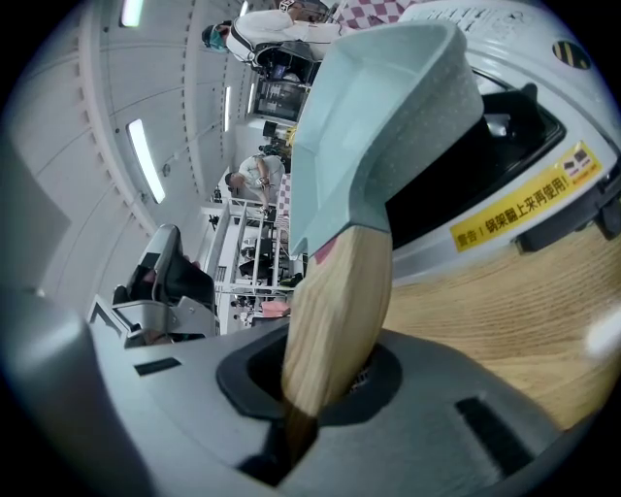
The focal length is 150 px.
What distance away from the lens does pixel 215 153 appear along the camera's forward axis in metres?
3.748

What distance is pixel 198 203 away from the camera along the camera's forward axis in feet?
10.808

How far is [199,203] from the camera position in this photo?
3300 mm

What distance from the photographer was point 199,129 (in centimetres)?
237.0

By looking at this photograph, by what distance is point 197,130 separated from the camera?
232.1cm
